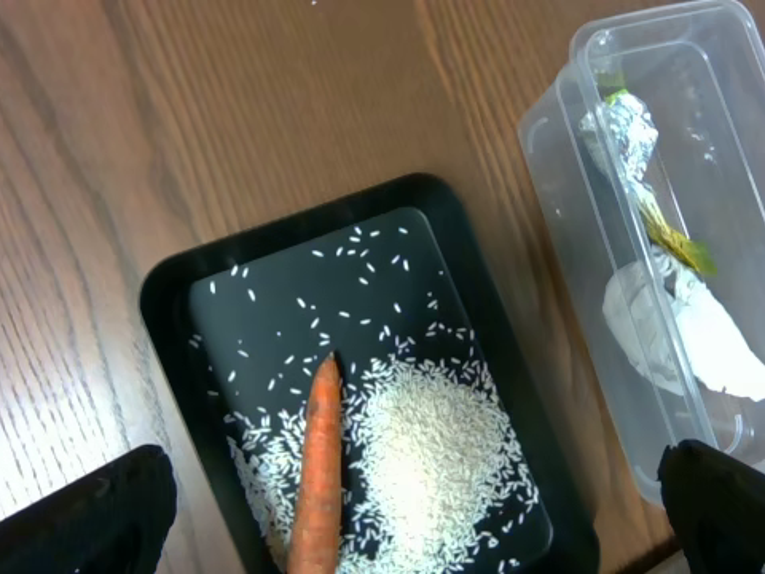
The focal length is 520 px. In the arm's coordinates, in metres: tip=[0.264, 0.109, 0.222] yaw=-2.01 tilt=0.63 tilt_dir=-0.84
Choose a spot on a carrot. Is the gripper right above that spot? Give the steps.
Carrot: pixel (317, 517)
Spot straight below the gripper: (307, 386)
Error right in the image: about 0.007 m
Error up in the image: about -0.071 m
Image right, in the arm's axes = (cos(yaw), sin(yaw)) = (cos(-2.01), sin(-2.01)) = (-0.425, -0.905)
Image up, in the arm's axes = (-sin(yaw), cos(yaw)) = (0.905, -0.425)
Move = error right * image right + error up * image up = 0.007 * (-0.425, -0.905) + (-0.071) * (0.905, -0.425) = (-0.067, 0.024) m
Target = tip + move = (0.264, 0.109) + (-0.067, 0.024) = (0.197, 0.133) m
Length of the move = sqrt((-0.067)^2 + 0.024^2) = 0.071 m
Lined up (within 0.02 m)? 0.071 >= 0.02, so no
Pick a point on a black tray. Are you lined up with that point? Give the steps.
Black tray: pixel (413, 204)
Spot straight below the gripper: (307, 386)
Error right in the image: about 0.064 m
Error up in the image: about 0.116 m
Image right, in the arm's axes = (cos(yaw), sin(yaw)) = (cos(-2.01), sin(-2.01)) = (-0.425, -0.905)
Image up, in the arm's axes = (-sin(yaw), cos(yaw)) = (0.905, -0.425)
Move = error right * image right + error up * image up = 0.064 * (-0.425, -0.905) + 0.116 * (0.905, -0.425) = (0.078, -0.107) m
Target = tip + move = (0.264, 0.109) + (0.078, -0.107) = (0.342, 0.002) m
Length of the move = sqrt(0.078^2 + (-0.107)^2) = 0.132 m
Lined up (within 0.02 m)? 0.132 >= 0.02, so no
